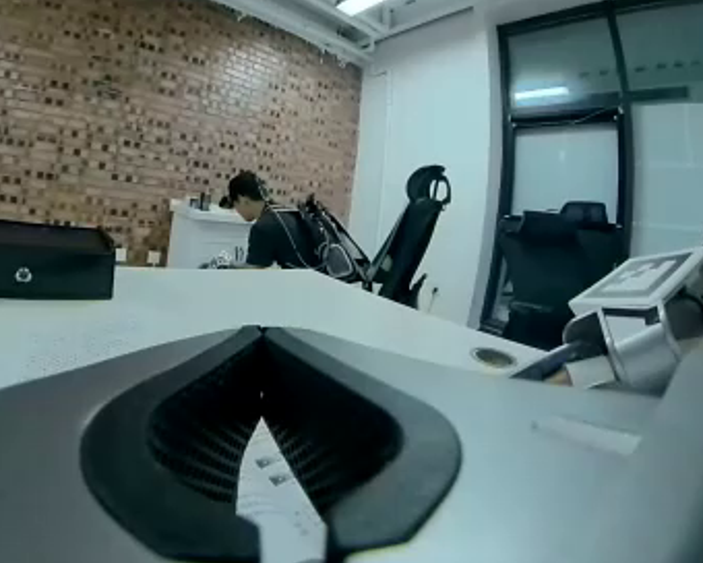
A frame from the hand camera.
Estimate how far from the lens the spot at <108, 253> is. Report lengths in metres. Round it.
I'd estimate 0.3 m.
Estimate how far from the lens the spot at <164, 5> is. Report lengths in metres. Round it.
I'd estimate 1.3 m.
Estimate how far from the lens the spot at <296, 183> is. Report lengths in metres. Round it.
I'd estimate 2.6 m.
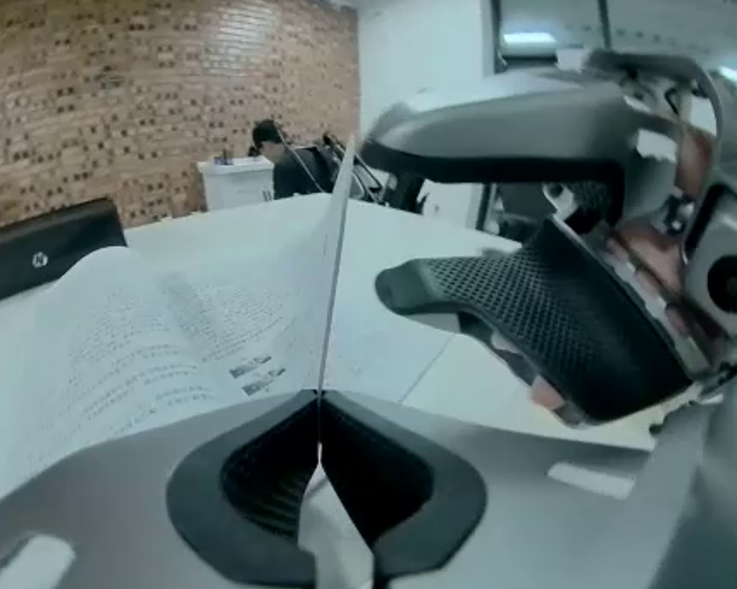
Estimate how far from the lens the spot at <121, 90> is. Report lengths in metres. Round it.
I'd estimate 0.9 m.
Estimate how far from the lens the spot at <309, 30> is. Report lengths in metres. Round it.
I'd estimate 1.6 m.
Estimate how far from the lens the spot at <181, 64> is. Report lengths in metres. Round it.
I'd estimate 1.1 m.
